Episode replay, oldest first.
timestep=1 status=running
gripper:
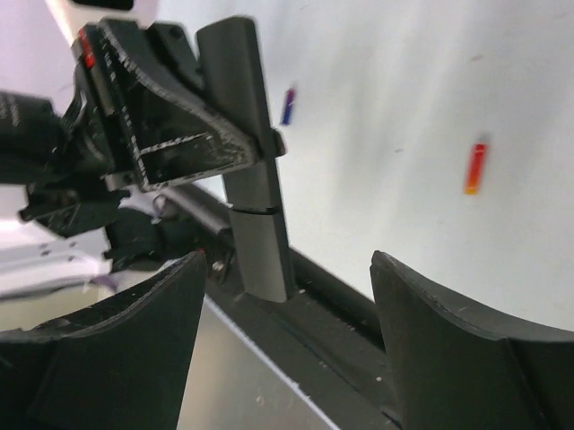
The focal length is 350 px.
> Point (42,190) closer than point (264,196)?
No
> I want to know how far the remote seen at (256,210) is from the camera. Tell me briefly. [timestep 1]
It's 7.8 in away.
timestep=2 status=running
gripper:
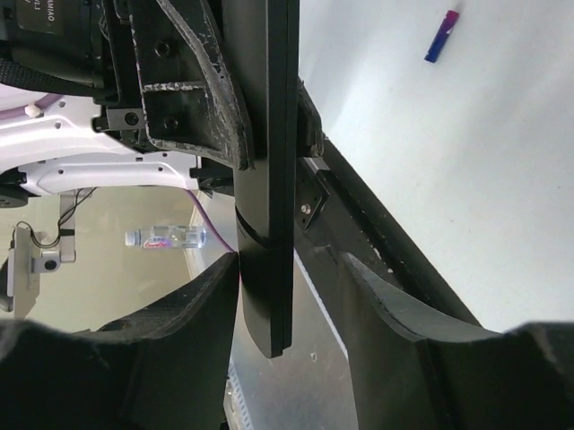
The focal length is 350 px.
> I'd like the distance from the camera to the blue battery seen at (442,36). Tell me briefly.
12.2 in from the camera.
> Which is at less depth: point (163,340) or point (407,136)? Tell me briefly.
The closer one is point (163,340).
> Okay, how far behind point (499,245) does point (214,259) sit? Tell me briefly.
About 22.1 in further away.
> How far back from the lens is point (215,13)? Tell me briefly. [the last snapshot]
Roughly 4.7 in from the viewpoint.
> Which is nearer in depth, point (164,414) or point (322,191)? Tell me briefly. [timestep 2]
Should be point (164,414).
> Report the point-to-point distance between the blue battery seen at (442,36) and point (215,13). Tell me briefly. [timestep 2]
Roughly 10.4 in.
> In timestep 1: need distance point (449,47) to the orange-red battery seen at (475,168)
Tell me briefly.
Around 4.4 in.
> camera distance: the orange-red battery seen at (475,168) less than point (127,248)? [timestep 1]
Yes
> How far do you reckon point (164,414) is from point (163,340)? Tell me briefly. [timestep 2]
0.7 in or so.
